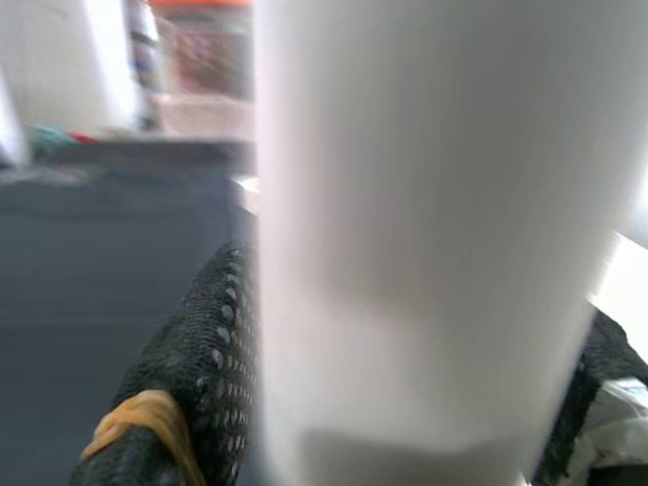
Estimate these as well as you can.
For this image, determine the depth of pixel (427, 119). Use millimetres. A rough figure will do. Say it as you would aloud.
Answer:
Fifty millimetres
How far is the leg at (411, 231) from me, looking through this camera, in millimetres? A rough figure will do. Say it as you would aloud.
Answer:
Fifty-six millimetres
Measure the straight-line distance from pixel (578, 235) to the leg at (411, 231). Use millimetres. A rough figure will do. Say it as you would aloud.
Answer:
Twenty-two millimetres
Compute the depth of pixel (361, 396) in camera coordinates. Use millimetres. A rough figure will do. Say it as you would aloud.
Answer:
Sixty-one millimetres
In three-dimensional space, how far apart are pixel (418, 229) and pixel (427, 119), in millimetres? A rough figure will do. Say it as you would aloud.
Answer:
Fourteen millimetres
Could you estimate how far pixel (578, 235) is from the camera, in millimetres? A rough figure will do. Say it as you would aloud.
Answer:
Fifty-five millimetres
